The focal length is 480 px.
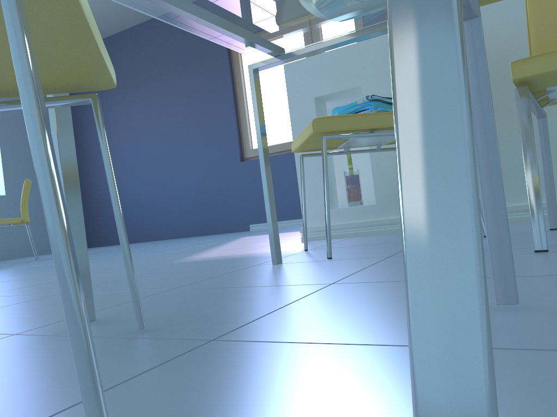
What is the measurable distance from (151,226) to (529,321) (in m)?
5.40

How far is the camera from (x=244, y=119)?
4940 mm

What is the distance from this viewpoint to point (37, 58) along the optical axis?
524mm

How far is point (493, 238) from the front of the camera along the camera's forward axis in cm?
53

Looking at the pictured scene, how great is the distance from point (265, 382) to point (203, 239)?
12.1 feet

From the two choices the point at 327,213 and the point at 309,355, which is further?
the point at 327,213

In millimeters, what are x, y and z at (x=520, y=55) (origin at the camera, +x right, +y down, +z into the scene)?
(853, -539, 1699)

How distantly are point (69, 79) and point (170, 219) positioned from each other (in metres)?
4.94

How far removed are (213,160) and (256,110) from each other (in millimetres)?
3845

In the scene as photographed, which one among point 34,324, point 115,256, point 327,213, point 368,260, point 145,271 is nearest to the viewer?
point 34,324

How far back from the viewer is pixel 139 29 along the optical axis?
18.1ft

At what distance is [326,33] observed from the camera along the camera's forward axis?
123 cm

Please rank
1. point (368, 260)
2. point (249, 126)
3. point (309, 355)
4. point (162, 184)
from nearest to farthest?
point (309, 355) < point (368, 260) < point (249, 126) < point (162, 184)

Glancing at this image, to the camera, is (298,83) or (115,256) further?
(115,256)

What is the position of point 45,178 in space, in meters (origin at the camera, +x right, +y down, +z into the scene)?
(-0.14, -0.02, 0.30)

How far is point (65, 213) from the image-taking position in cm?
31

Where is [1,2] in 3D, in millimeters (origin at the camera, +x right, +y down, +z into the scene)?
(-169, -126, 294)

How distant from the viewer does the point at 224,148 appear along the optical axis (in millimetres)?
5024

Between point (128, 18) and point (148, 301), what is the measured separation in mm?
5178

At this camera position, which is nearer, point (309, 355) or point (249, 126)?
point (309, 355)

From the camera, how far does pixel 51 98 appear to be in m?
0.63

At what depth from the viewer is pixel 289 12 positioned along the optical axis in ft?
3.50

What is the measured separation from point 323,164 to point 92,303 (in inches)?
27.7
